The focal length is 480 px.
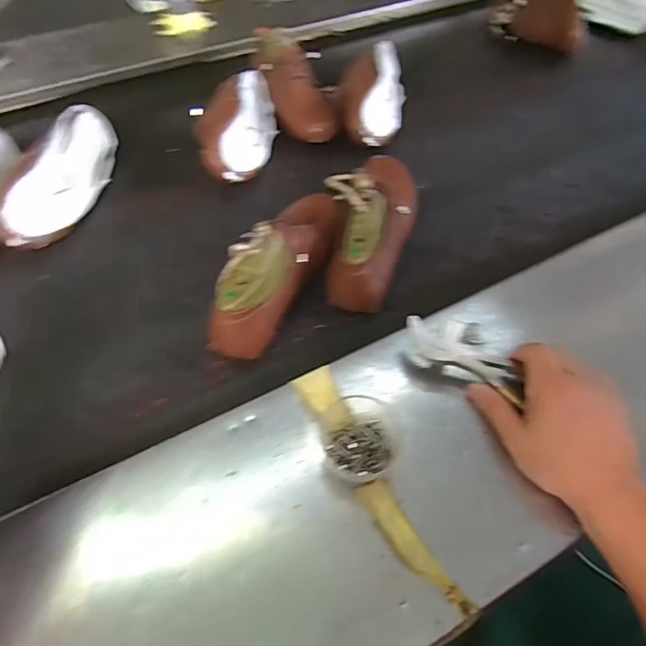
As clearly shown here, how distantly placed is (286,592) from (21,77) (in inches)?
34.62

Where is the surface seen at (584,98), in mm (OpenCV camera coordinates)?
(474, -406, 864)

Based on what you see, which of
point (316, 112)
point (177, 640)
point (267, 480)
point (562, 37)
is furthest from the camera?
point (562, 37)

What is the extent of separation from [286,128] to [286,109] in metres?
0.028

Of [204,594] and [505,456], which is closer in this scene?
[204,594]

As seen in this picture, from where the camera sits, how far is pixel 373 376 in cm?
45.3

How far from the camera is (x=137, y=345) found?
50.7cm

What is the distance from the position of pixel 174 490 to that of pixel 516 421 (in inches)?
10.92

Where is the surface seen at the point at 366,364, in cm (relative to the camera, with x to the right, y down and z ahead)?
(4.2, 4.0, 45.7)

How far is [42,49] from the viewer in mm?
797

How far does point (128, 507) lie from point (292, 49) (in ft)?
2.188

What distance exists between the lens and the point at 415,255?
1.966 ft

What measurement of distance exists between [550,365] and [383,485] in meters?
0.164

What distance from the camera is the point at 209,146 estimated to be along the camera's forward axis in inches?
24.05

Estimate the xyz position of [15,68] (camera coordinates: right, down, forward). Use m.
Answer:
(-0.504, -0.417, 0.779)

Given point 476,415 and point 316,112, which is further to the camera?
point 316,112

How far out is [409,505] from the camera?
37.5cm

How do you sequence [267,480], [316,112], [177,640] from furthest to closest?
[316,112]
[267,480]
[177,640]

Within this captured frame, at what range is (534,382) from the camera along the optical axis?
1.246 ft

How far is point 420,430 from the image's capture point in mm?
410

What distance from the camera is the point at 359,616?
0.326 m

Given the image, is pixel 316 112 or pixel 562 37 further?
pixel 562 37

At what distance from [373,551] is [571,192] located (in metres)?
0.536
